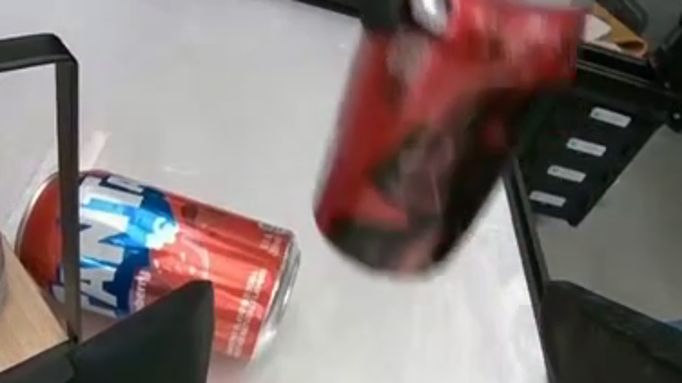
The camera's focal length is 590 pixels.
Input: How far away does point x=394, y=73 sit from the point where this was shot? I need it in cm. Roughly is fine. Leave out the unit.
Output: 17
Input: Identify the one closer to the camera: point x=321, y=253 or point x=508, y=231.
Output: point x=321, y=253
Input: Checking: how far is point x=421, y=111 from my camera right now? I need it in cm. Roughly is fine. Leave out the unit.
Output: 17
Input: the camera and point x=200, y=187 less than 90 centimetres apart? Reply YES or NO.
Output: YES
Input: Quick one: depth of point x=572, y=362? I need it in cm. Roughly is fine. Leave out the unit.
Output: 10
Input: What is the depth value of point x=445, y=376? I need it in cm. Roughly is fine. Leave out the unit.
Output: 32
